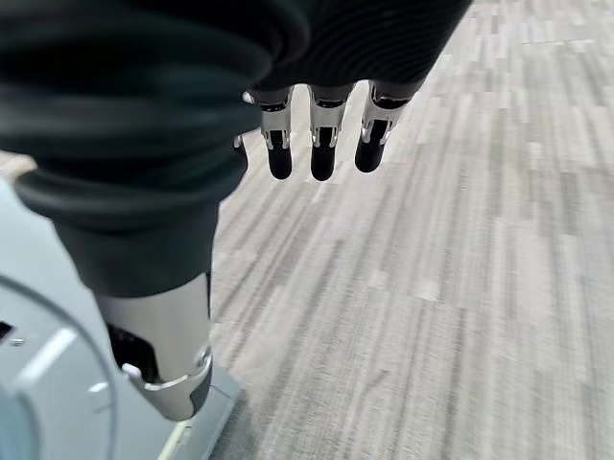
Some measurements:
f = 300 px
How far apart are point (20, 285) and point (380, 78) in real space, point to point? About 307mm.
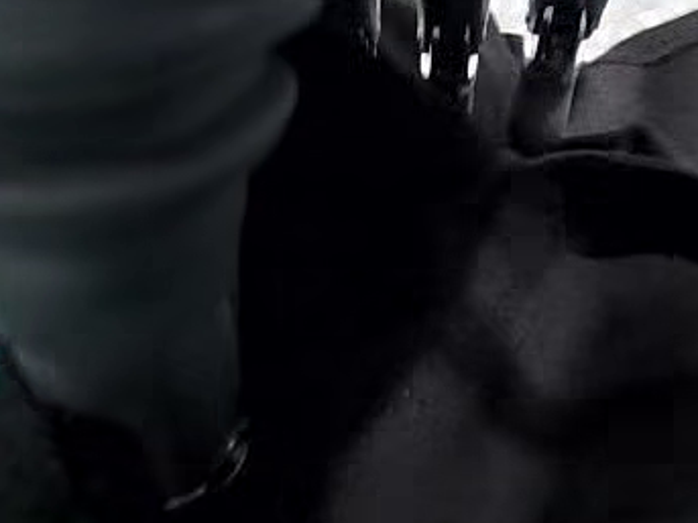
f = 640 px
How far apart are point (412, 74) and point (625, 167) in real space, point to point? About 46mm.
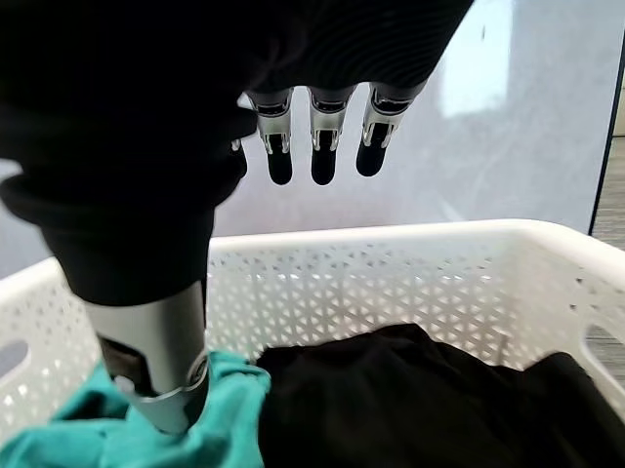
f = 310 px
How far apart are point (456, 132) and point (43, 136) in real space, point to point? About 476mm.
